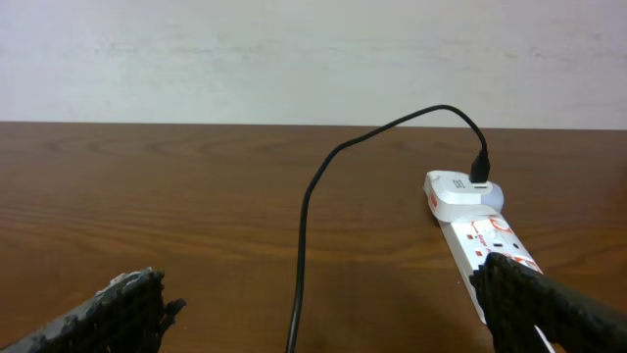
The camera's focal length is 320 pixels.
what's the side-to-side gap from the fingers to the socket at (477,226)
Give it in centimeters.
Answer:
right by 17.0 cm
Distance of the socket at (477,226) from the lens, in centimeters?
Answer:
roughly 32.4 cm
